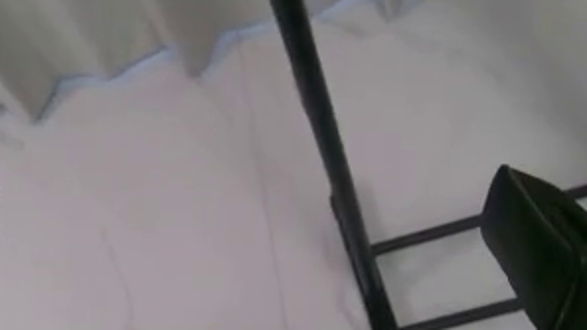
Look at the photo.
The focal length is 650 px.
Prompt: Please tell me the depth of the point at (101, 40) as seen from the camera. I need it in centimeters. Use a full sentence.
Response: From the lens, the point at (101, 40) is about 132.0 cm away.

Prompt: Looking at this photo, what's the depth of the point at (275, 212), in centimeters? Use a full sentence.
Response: The point at (275, 212) has a depth from the camera of 113.0 cm.

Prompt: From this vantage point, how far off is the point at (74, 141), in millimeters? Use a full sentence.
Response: The range from the camera to the point at (74, 141) is 1322 mm.

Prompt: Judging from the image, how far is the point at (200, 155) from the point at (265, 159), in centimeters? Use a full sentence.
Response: Measured in 3D, the distance from the point at (200, 155) to the point at (265, 159) is 13.3 cm.

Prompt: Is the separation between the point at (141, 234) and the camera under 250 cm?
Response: Yes

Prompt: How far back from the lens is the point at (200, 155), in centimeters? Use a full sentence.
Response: The point at (200, 155) sits 123.5 cm from the camera.

